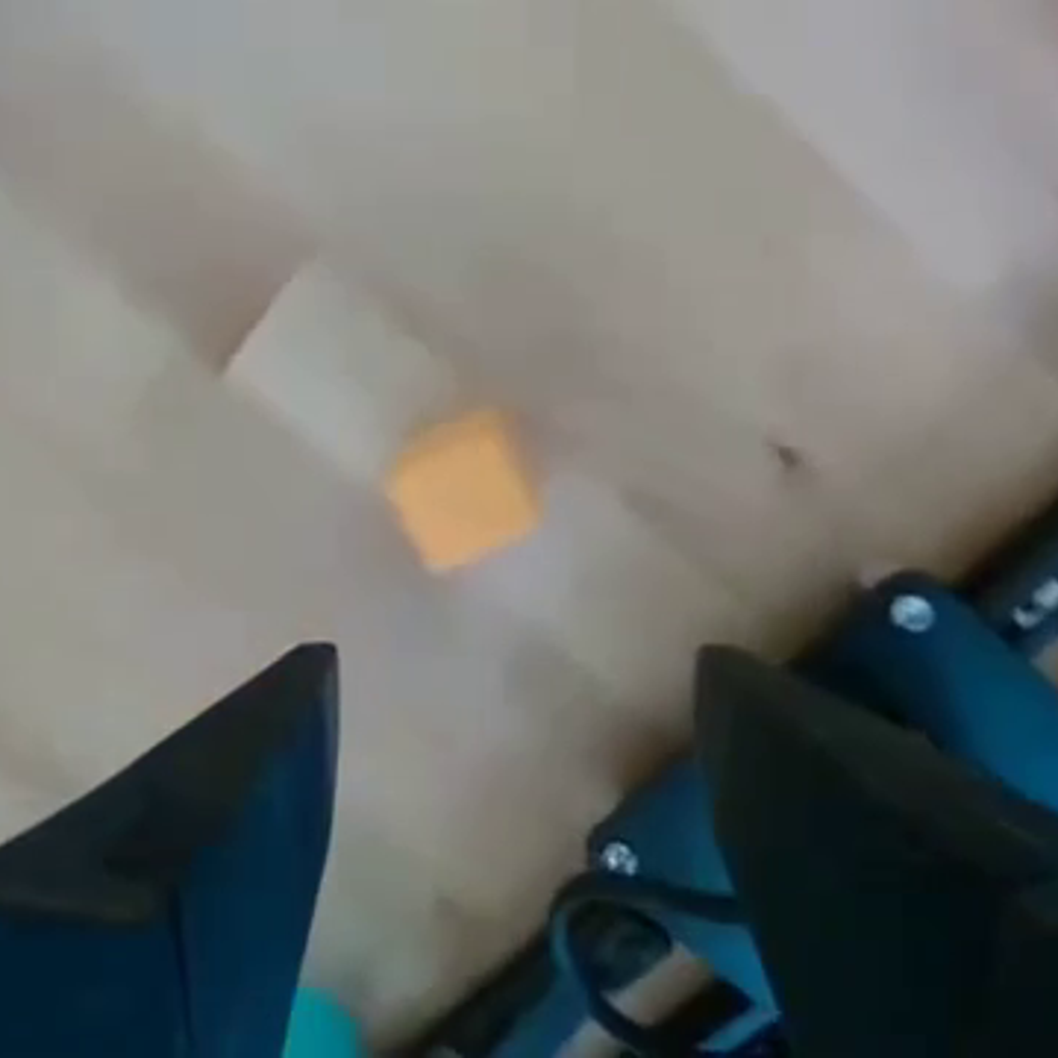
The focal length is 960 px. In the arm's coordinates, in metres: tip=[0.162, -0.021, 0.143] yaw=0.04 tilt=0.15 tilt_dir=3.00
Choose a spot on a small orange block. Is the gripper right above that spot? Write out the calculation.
Small orange block: at (462, 489)
Where the gripper would land: (556, 406)
Error right in the picture ~ -0.022 m
Error up in the picture ~ -0.016 m
Picture right, in the arm's axes = (cos(yaw), sin(yaw)) = (cos(0.04), sin(0.04)) = (0.999, 0.040)
Picture up, in the arm's axes = (-sin(yaw), cos(yaw)) = (-0.040, 0.999)
Move = error right * picture right + error up * picture up = -0.022 * (0.999, 0.040) + (-0.016) * (-0.040, 0.999) = (-0.021, -0.017) m
New position = tip + move = (0.162, -0.021) + (-0.021, -0.017) = (0.141, -0.038) m
Length of the move = sqrt((-0.021)**2 + (-0.017)**2) = 0.027 m
Lined up (within 0.02 m)? 0.027 >= 0.02, so no
